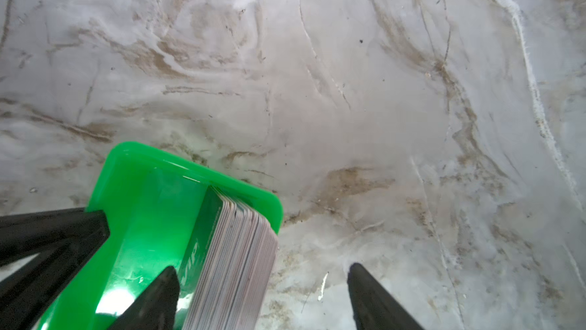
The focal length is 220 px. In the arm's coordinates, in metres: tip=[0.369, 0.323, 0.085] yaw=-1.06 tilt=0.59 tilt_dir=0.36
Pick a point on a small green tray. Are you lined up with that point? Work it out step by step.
Small green tray: at (150, 189)
Spot straight below the gripper: (258, 266)
Offset right in the picture ~ -0.068 m
Offset up in the picture ~ 0.032 m
Picture right, in the arm's axes = (cos(yaw), sin(yaw)) = (cos(-1.06), sin(-1.06)) = (0.489, -0.872)
Picture up, in the arm's axes = (-sin(yaw), cos(yaw)) = (0.872, 0.489)
Move = offset right * picture right + offset up * picture up = -0.068 * (0.489, -0.872) + 0.032 * (0.872, 0.489) = (-0.005, 0.075) m
Goal = tip + move = (0.369, 0.323) + (-0.005, 0.075) = (0.364, 0.398) m
Length of the move = sqrt((-0.005)**2 + 0.075**2) = 0.075 m
Lined up (within 0.02 m)? 0.075 >= 0.02, so no
